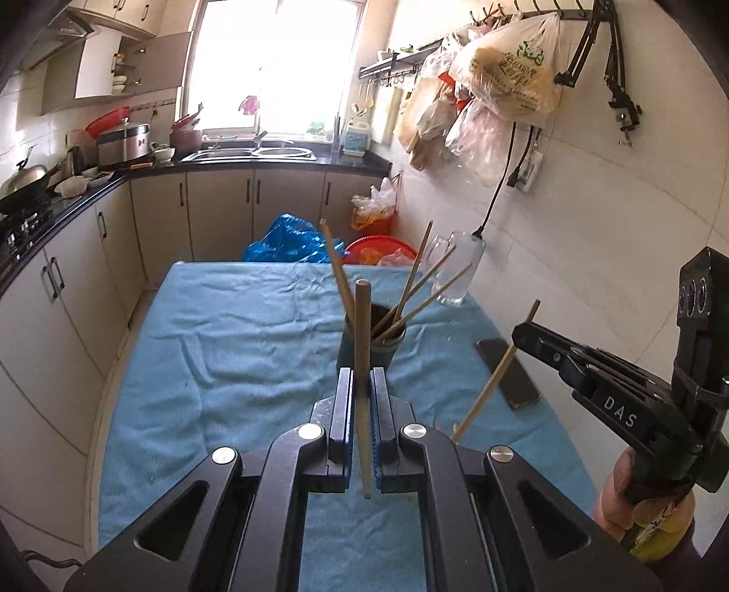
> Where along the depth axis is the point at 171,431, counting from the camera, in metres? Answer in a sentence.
From where the picture was taken, the point at 171,431 is about 0.26 metres away.
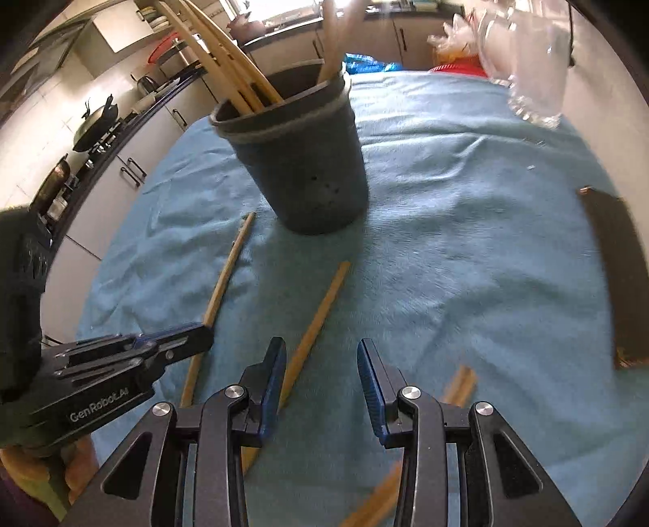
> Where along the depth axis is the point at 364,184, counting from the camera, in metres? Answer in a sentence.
From where the picture was taken, the point at 364,184 is about 0.17 metres away.
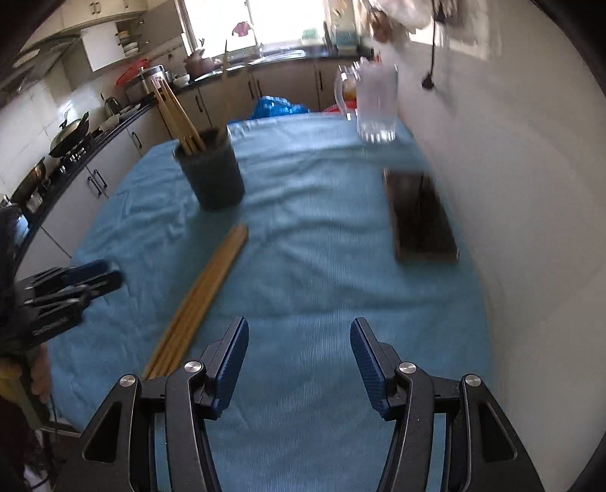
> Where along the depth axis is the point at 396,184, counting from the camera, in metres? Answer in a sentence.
From where the picture was taken, the point at 396,184 is about 0.30 metres away.
